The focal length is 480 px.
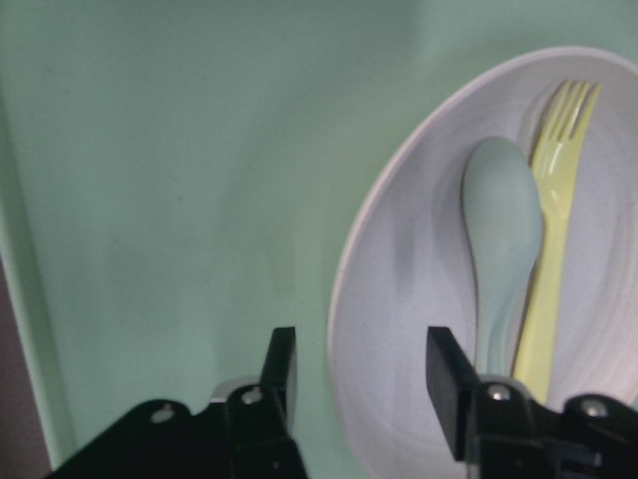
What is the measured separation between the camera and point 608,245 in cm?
24.4

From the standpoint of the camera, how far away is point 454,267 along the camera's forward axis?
0.685 feet

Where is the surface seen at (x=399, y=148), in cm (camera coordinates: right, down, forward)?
(3.2, -3.6, 18.9)

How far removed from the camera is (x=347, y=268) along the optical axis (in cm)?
18.3

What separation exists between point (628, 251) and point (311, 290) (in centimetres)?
17.4

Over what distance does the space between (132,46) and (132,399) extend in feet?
0.391

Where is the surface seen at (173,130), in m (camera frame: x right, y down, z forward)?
(-0.048, -0.036, 0.157)

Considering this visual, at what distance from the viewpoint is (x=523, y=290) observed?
22.1 cm

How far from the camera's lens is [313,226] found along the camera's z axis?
0.598 feet

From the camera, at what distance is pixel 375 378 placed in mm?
211

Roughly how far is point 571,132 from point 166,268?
0.176 meters

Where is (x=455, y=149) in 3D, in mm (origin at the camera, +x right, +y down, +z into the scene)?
(55, -36, 192)

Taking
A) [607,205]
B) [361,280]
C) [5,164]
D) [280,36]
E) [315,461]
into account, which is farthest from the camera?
[607,205]

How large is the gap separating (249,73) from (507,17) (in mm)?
113

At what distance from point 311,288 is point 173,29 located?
103 mm

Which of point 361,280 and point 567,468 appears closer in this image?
point 567,468

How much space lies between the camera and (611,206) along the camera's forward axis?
23.7 centimetres

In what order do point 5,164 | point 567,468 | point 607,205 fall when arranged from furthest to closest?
1. point 607,205
2. point 5,164
3. point 567,468

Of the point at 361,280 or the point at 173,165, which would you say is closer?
the point at 173,165

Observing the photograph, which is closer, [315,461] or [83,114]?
[83,114]

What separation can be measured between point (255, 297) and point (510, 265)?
0.110 metres

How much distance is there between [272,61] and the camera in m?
0.164

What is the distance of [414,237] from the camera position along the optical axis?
0.645 feet
